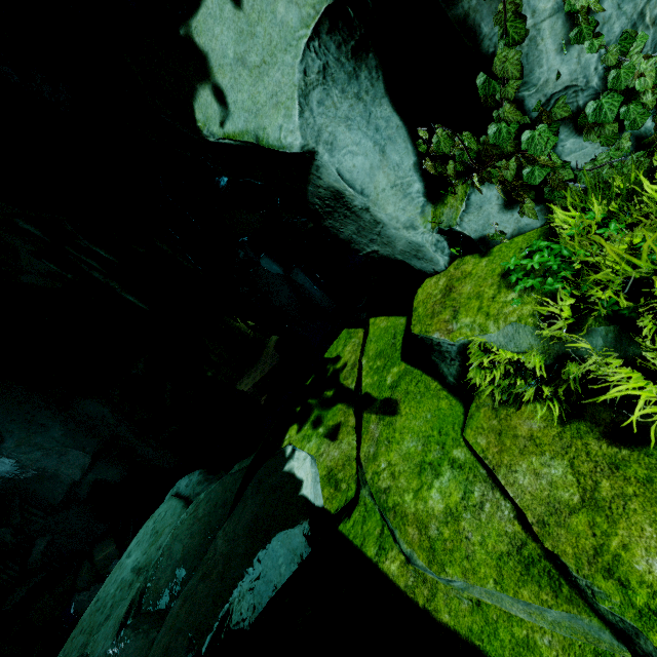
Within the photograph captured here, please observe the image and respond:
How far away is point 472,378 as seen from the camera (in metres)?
3.08

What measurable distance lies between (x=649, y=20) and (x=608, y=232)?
128 cm

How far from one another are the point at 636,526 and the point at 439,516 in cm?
143

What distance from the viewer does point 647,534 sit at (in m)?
1.72

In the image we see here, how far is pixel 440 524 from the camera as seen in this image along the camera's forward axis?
284 centimetres

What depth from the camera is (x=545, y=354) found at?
7.92ft

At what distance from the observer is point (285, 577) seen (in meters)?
4.10

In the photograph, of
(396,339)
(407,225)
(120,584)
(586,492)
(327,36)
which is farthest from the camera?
(120,584)

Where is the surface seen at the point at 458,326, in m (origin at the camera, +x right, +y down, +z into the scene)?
(1.14, -0.01, 2.88)

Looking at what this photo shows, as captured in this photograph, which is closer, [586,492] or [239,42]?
[586,492]

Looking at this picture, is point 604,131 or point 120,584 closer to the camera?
point 604,131

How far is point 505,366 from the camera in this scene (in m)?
2.71

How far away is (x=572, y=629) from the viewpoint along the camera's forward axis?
1.96 metres

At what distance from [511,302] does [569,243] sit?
0.54m

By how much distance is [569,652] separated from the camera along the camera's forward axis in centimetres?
195

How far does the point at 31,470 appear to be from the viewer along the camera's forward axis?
46.6 ft

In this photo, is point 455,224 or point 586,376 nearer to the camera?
point 586,376

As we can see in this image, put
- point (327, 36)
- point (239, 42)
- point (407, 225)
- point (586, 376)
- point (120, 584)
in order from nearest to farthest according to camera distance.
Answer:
point (586, 376) < point (327, 36) < point (239, 42) < point (407, 225) < point (120, 584)

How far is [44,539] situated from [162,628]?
15060mm

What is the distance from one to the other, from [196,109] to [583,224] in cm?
339

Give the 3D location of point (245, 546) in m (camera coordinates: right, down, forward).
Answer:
(-1.22, 3.22, 4.86)

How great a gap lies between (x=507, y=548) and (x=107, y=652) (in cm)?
819

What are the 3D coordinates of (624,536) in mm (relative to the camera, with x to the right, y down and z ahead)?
(1609, 1129, 1784)
